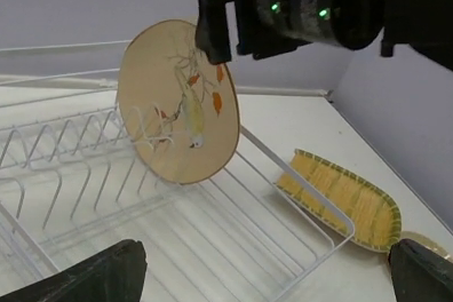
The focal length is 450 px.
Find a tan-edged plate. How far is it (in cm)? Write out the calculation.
Position in the image: (179, 101)
Edges: (153, 26), (204, 179)
Apparent size = √((204 − 153)² + (179 − 26)²) = 161 px
Real size ≈ 19.1 cm
Distance from the camera = focal length × real size ÷ apparent size = 450 × 19.1 ÷ 161 = 53.4 cm
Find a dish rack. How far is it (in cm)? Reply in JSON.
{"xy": [33, 150], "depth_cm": 53.8}
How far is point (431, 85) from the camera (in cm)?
90.7
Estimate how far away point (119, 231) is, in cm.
51.5
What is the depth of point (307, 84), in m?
1.02
